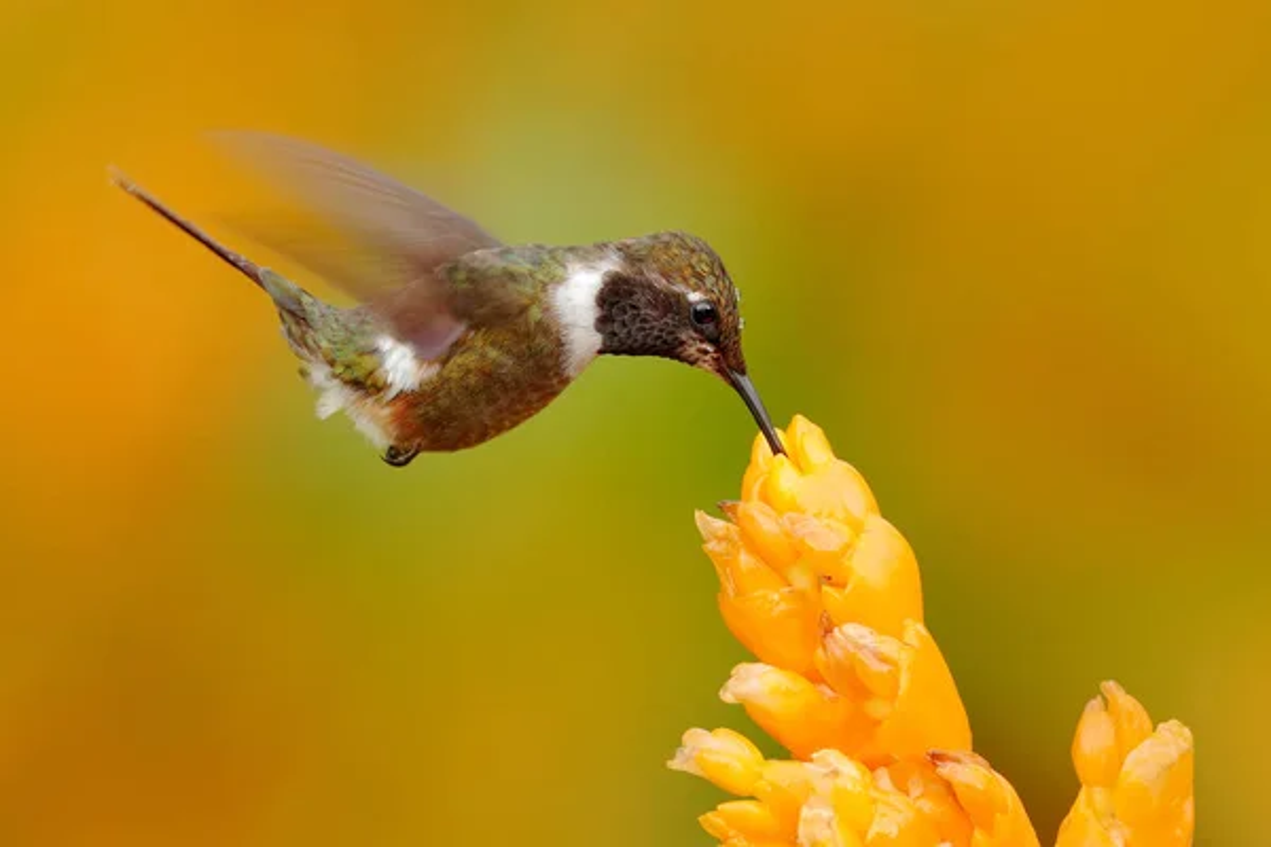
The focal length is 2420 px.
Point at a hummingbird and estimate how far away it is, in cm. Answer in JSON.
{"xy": [467, 303], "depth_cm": 26.0}
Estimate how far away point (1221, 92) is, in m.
0.342
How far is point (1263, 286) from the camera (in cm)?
33.9
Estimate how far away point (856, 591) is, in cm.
20.3
